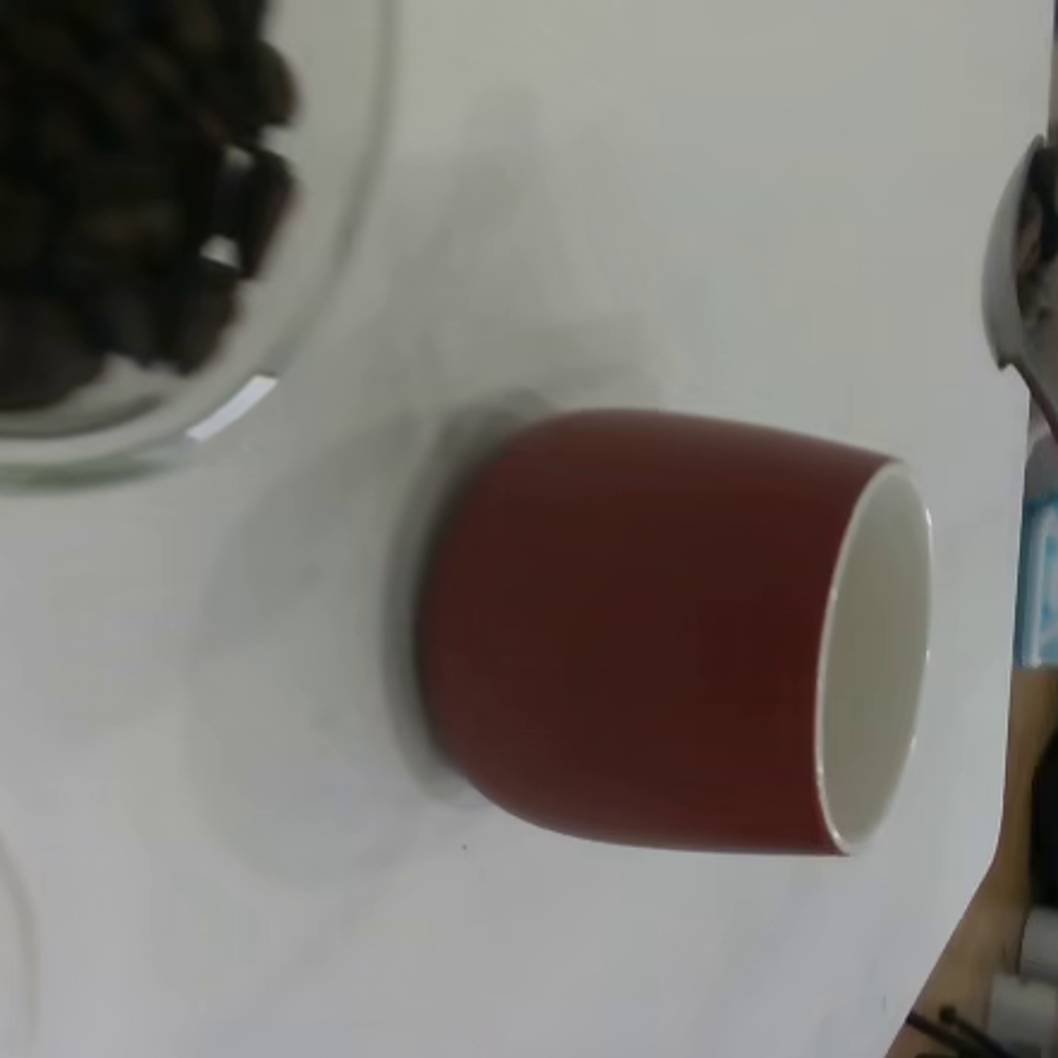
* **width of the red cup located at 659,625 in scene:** 11 cm
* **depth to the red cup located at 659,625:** 27 cm
